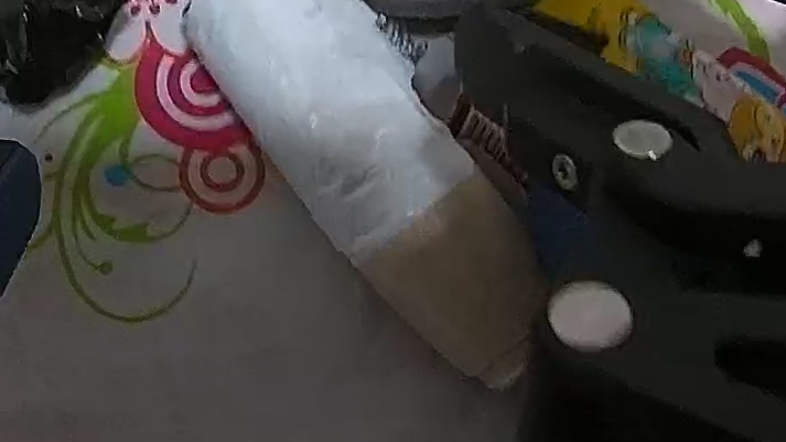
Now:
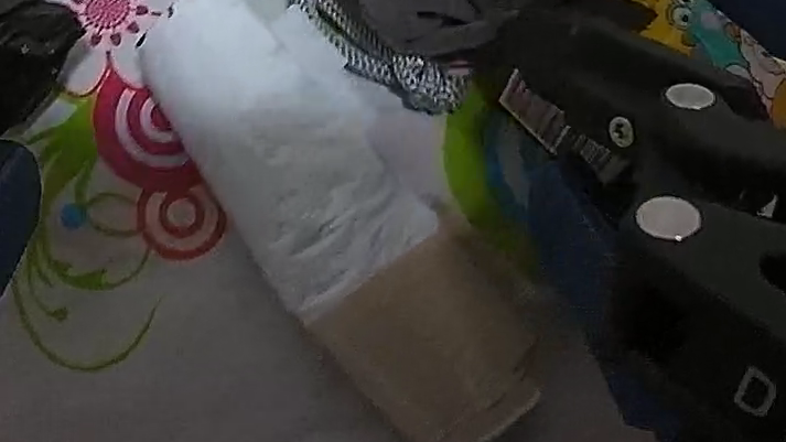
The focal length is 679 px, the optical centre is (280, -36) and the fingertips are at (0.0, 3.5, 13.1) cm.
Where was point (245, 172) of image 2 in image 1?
[289, 124]
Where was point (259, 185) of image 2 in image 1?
[303, 136]
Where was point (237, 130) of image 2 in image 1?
[280, 86]
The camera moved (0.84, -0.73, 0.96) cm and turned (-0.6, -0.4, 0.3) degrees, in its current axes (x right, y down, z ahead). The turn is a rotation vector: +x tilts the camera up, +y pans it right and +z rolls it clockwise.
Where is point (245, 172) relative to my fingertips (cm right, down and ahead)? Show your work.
Same point in image 1: (289, 124)
Lens distortion: small
Corrected for the turn = (289, 124) rotated by (0.6, 0.4, -0.3) degrees = (295, 116)
Parallax in y = 116 − 172 = -56 px
Pixels from centre = 116 − (-36) = 152 px
Depth = (focal length × move down − pixels from centre × move ahead) ÷ parallax = (679 × (-0.73) − 152 × 0.96) ÷ (-56) = (-495.67 − 145.92) ÷ (-56) = -641.59 ÷ (-56) = 11.5 cm
Right of the camera = (x − centre x) × depth ÷ focal length = (245 − 280) × 11.5 ÷ 679 = -0.6 cm
Down from the camera = (y − centre y) × depth ÷ focal length = (172 − (-36)) × 11.5 ÷ 679 = 3.5 cm
Offset = (right, down, depth) − fingertips = (-0.6, 3.5, 11.5) − (0.0, 3.5, 13.1) = (-0.6, 0.0, -1.6) cm
Between the fingers? yes
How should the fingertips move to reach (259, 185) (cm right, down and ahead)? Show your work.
Same point in image 1: (303, 136)
Lens distortion: small
Corrected for the turn = (303, 136) rotated by (0.6, 0.4, -0.3) degrees = (309, 128)
Parallax in y = 128 − 185 = -57 px
Pixels from centre = 128 − (-36) = 164 px
Depth = (focal length × move down − pixels from centre × move ahead) ÷ parallax = (679 × (-0.73) − 164 × 0.96) ÷ (-57) = (-495.67 − 157.44) ÷ (-57) = -653.11 ÷ (-57) = 11.5 cm
Right of the camera ≈ -0.4 cm
Down from the camera ≈ 3.9 cm
Offset = (right, down, depth) − fingertips = (-0.4, 3.9, 11.5) − (0.0, 3.5, 13.1) = (-0.4, 0.4, -1.6) cm
Between the fingers? yes
